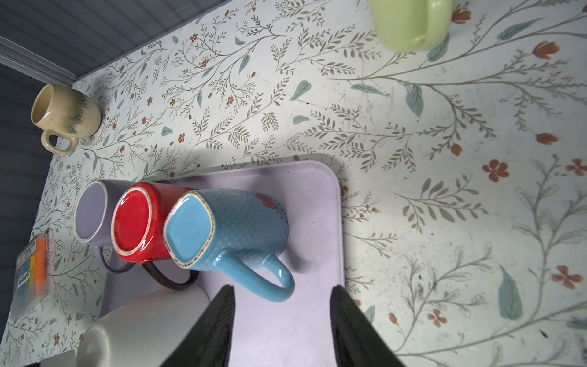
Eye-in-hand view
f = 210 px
Operator: From the camera's view, the green mug at x=412, y=23 is on which side of the blue mug at x=225, y=228: right or left?
Robot: Right.
Operator: Which side of the frame, left or right, would you cut away to lose the red mug at x=145, y=204 while keeping the green mug at x=412, y=23?
Robot: Left.
Operator: Which way, right or left, would I slide the gripper in a photo edit to move it away from the blue mug at x=225, y=228?
Robot: Right.
